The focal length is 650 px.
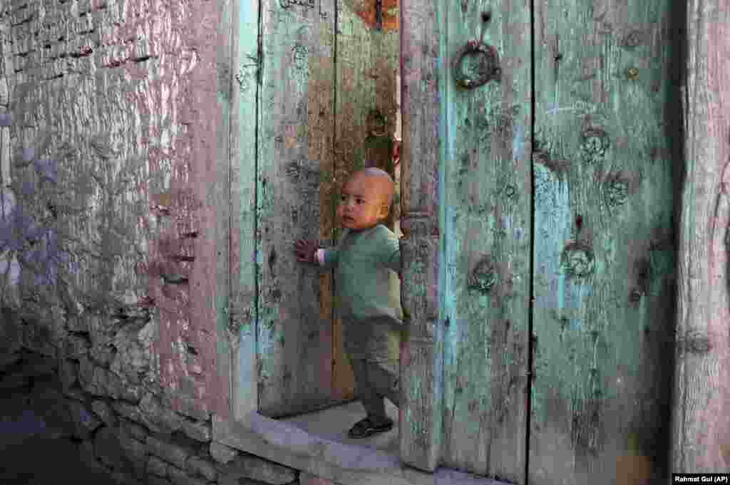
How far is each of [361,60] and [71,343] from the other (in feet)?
7.06

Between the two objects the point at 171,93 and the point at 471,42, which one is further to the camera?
the point at 171,93

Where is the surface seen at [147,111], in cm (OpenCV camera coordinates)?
(-96, -58, 287)

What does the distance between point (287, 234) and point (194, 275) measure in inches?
16.6

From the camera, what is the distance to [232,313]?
101 inches

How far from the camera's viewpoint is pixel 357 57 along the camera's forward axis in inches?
114

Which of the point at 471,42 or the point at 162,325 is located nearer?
the point at 471,42

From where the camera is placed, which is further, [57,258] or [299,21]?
[57,258]

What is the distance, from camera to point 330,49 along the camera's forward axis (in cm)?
277

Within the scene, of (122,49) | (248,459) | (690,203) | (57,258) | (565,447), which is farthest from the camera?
(57,258)

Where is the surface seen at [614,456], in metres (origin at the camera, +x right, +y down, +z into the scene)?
(0.68, 0.58, 1.77)

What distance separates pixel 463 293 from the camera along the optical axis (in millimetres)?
2020

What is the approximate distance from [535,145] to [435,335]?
0.64 metres

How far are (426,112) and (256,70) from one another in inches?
34.0

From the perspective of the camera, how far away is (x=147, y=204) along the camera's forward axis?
291 cm

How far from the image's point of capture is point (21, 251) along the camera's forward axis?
399cm

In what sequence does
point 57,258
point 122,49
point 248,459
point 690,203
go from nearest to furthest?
point 690,203, point 248,459, point 122,49, point 57,258

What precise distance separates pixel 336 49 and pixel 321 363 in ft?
4.47

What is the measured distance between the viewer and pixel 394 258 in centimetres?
248

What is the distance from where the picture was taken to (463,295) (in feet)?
6.63

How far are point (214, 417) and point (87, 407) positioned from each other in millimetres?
1162

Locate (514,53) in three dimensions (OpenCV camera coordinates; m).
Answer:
(0.44, -0.55, 1.90)

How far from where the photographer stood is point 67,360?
356 cm
